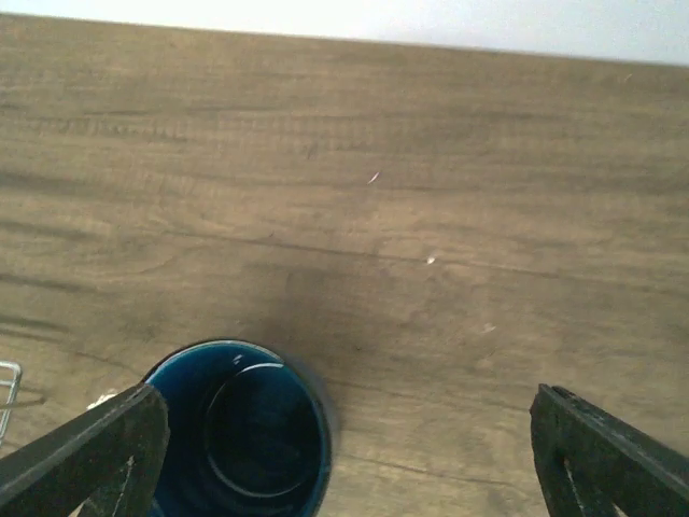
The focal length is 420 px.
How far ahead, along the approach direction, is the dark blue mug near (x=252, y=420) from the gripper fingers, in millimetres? About 110 mm, forward only.
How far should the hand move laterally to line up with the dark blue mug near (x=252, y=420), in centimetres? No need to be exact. My estimate is 6 cm to the left.
